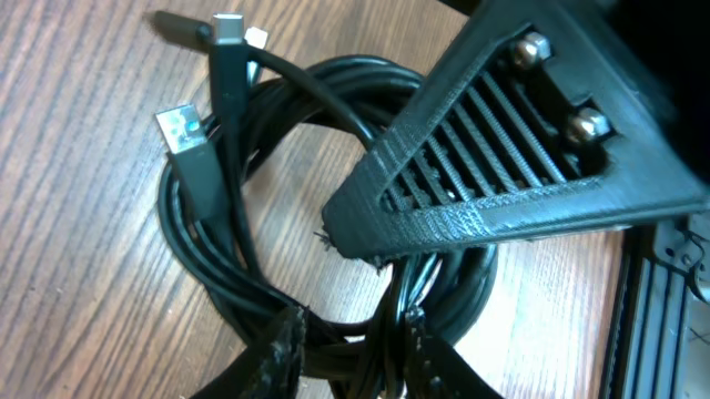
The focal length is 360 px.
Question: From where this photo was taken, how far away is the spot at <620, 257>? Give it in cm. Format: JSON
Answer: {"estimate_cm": 31}

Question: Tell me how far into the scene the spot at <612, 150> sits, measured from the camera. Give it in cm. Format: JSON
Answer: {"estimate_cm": 7}

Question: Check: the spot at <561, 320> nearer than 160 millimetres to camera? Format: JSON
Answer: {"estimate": false}

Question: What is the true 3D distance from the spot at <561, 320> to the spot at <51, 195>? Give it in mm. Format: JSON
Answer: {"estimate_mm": 360}

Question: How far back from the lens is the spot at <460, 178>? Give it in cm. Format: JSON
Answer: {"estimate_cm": 9}

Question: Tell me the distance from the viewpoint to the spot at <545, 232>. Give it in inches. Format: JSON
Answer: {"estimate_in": 3}

